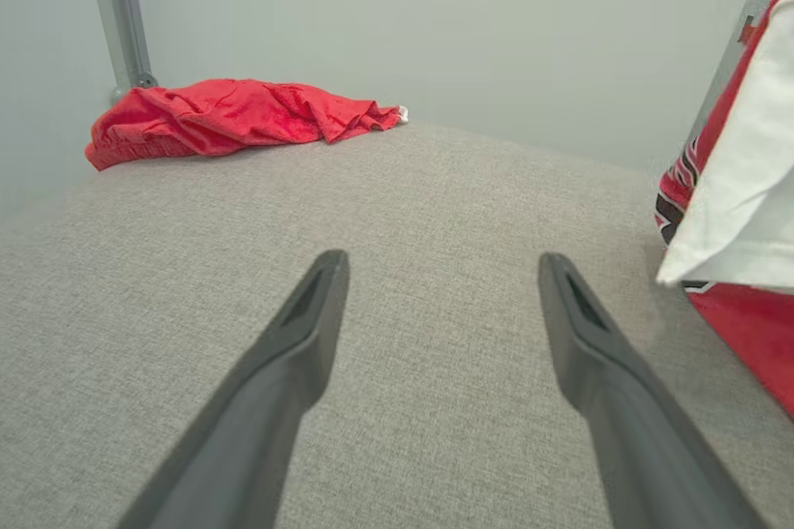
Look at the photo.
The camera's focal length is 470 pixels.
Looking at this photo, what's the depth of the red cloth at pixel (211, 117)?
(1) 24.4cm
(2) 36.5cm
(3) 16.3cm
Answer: 2
